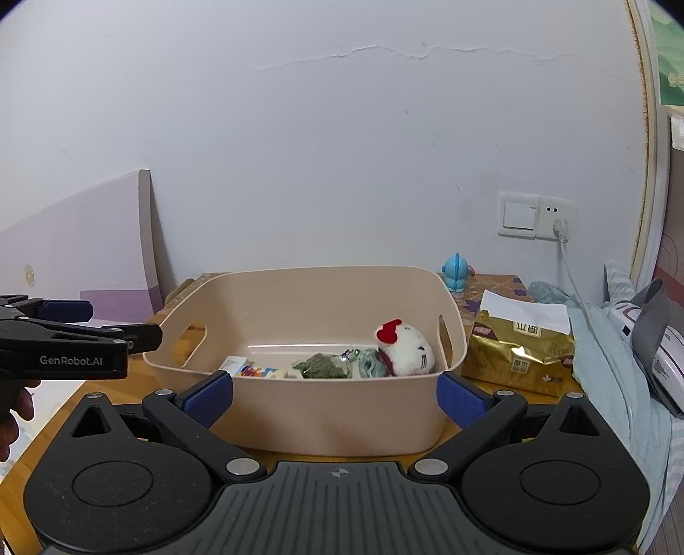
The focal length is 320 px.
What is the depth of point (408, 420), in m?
0.240
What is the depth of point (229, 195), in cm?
64.5
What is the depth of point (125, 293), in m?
0.697
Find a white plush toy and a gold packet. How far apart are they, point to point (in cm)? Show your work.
White plush toy: at (405, 351), depth: about 32.2 cm
Gold packet: at (516, 355), depth: about 31.3 cm
Difference in the image plane: about 13.0 cm
Depth difference = 32.2 - 31.3 = 0.9 cm
Distance = sqrt(difference in the image plane^2 + depth difference^2) = sqrt(13.0^2 + 0.9^2) = 13.0 cm
